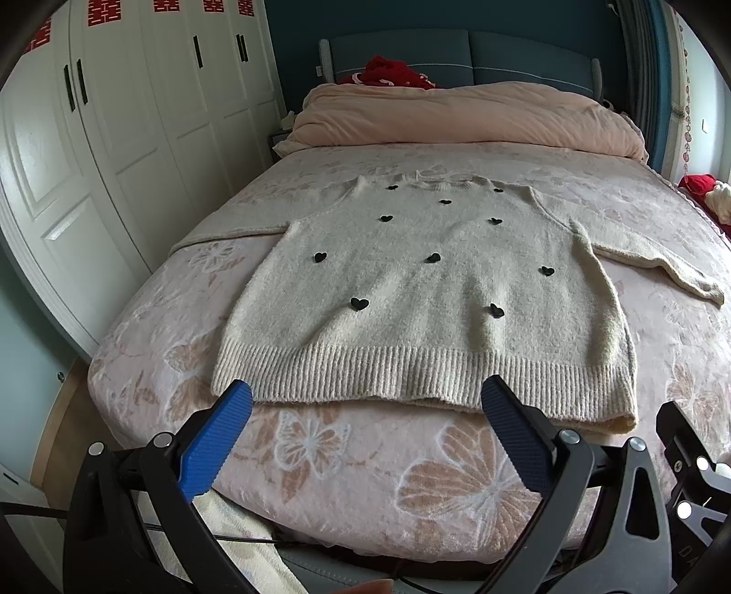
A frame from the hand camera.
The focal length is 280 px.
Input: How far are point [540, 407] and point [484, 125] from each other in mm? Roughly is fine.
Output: 1004 millimetres.
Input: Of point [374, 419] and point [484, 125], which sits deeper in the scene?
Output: Point [484, 125].
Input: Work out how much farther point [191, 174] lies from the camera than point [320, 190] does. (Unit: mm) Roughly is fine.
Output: 542 millimetres.
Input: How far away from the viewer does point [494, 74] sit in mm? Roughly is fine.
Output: 1183 millimetres.
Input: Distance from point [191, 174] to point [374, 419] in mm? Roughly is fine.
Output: 1464 millimetres.
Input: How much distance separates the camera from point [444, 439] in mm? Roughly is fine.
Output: 192 millimetres.
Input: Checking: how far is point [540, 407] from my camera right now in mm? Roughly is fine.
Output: 185 millimetres.
